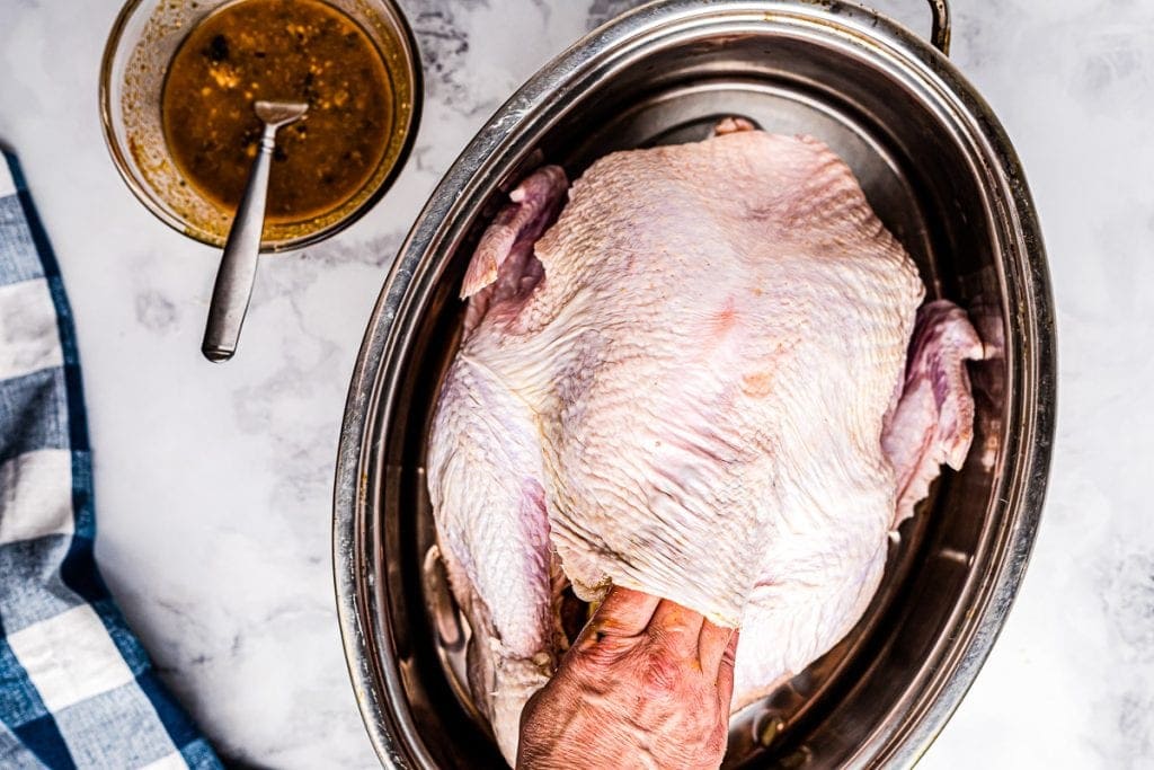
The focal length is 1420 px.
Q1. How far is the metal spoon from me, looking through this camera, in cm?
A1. 69.1 centimetres

